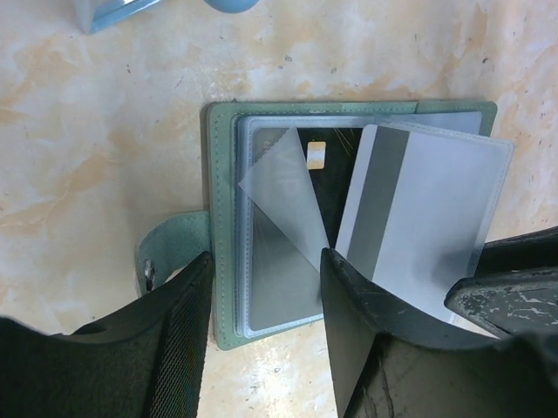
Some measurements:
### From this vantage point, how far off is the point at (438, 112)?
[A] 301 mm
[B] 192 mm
[B] 192 mm

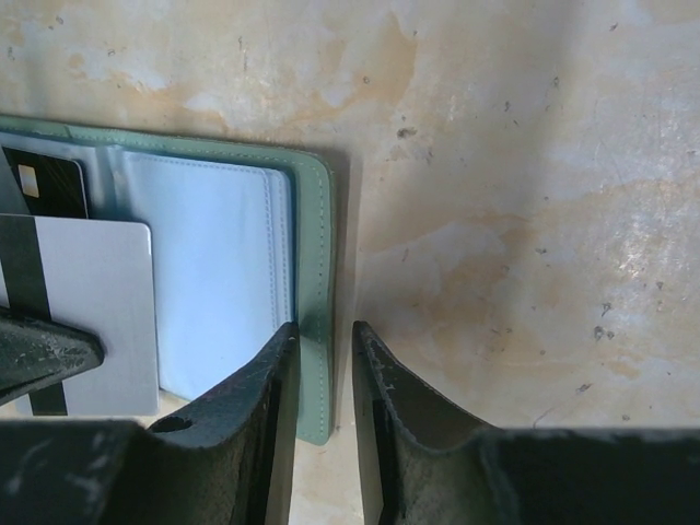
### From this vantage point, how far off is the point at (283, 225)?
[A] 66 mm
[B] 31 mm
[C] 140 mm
[C] 140 mm

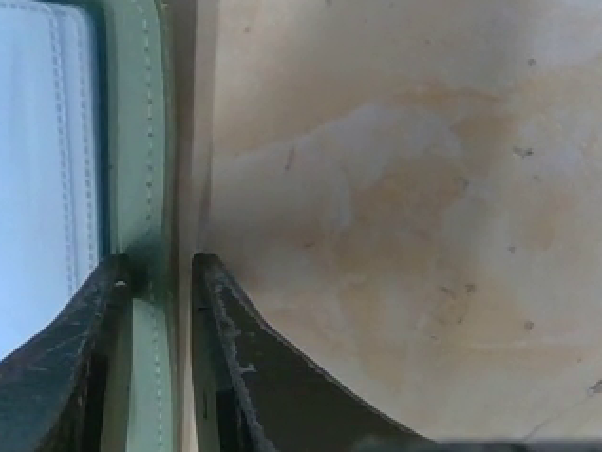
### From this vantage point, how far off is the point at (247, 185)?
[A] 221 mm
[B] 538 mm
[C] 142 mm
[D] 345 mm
[C] 142 mm

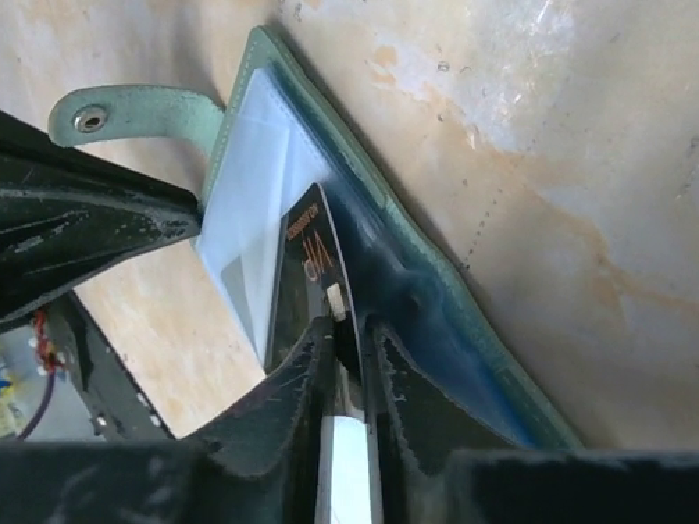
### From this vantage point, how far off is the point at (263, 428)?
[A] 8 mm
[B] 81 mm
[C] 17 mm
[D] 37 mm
[B] 81 mm

